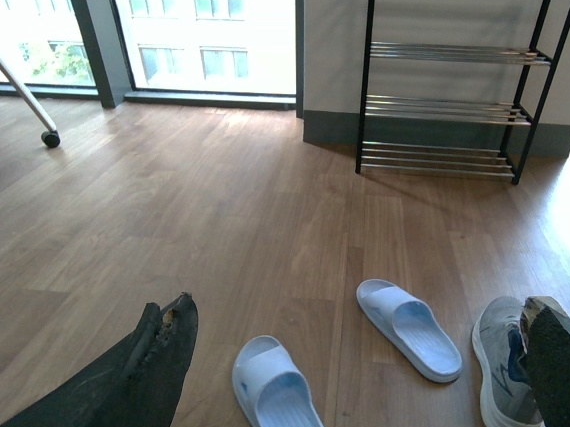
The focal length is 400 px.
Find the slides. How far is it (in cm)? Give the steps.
Position in the image: (282, 399)
Opposite edges: (248, 420), (309, 390)
Apparent size = sqrt((309 - 248)^2 + (420 - 390)^2) = 68 px
Actual size ≈ 9.5 cm
Depth = focal length * actual size / apparent size = 400 * 9.5 / 68 = 55.9 cm
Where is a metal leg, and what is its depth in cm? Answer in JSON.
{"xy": [49, 137], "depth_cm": 143.7}
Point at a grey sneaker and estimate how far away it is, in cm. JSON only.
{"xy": [500, 373], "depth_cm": 59.6}
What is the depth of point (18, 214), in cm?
105.3
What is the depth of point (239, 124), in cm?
166.9
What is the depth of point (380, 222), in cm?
101.7
